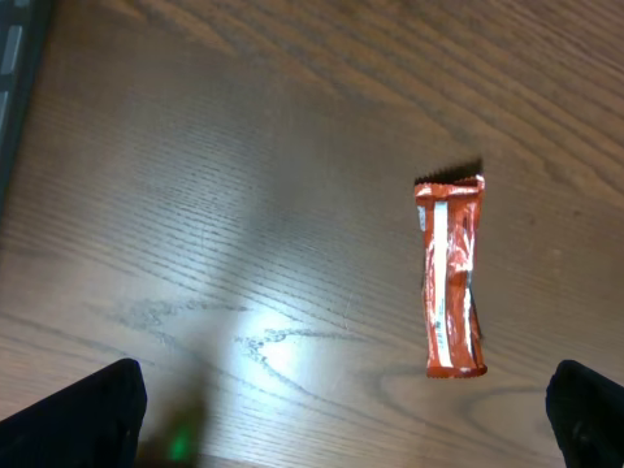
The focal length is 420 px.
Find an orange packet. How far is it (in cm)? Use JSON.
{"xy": [450, 190], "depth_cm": 31.4}
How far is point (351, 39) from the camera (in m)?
0.28
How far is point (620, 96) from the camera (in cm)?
31.7
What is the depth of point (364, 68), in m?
0.29
